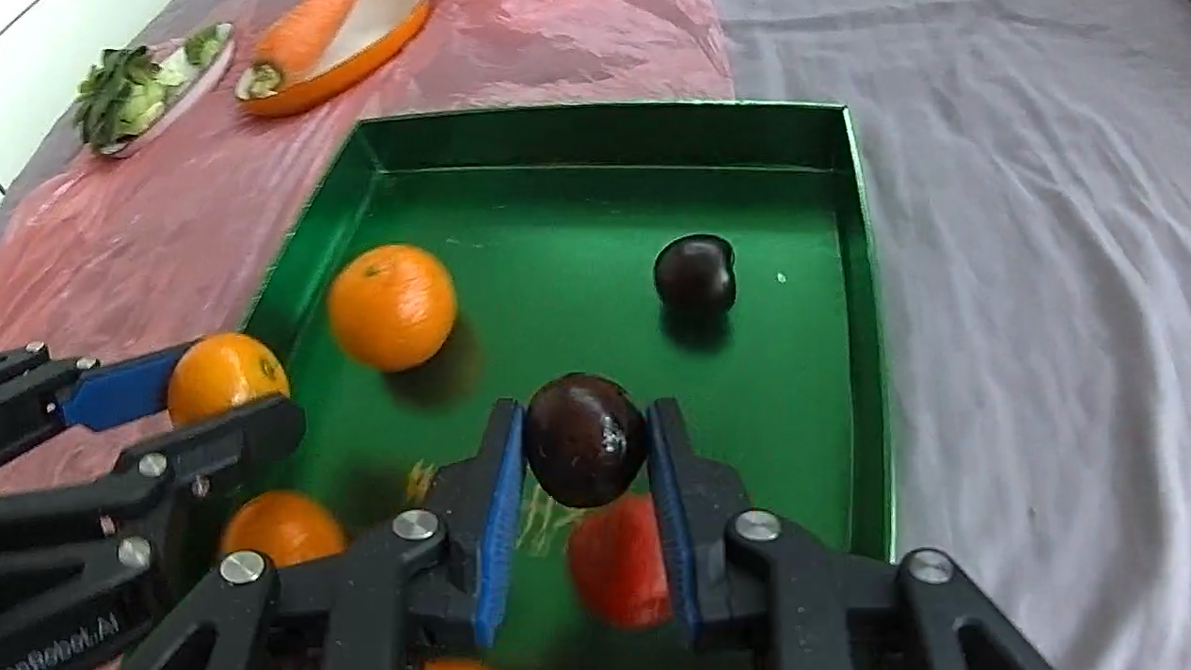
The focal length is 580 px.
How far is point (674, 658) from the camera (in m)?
0.13
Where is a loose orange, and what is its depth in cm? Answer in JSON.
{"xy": [392, 305], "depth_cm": 18.1}
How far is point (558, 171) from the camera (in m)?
0.25
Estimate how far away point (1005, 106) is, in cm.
22.4
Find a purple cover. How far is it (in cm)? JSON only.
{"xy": [1025, 87], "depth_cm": 23.0}
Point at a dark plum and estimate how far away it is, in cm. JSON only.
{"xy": [585, 451], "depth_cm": 10.0}
